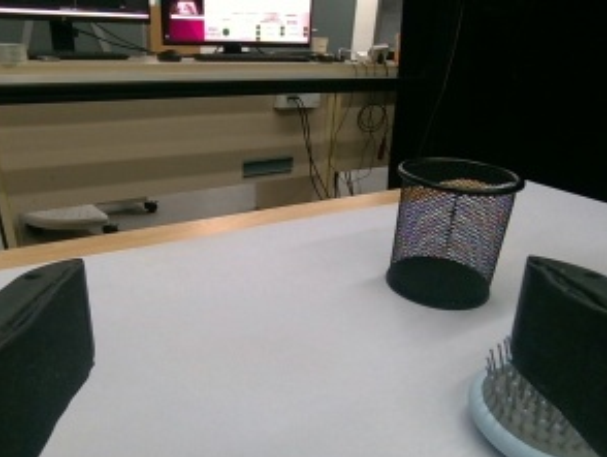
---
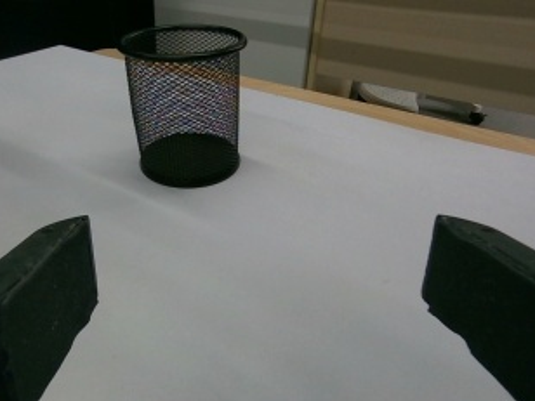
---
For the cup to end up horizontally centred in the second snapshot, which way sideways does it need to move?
right

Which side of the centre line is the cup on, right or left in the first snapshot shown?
right

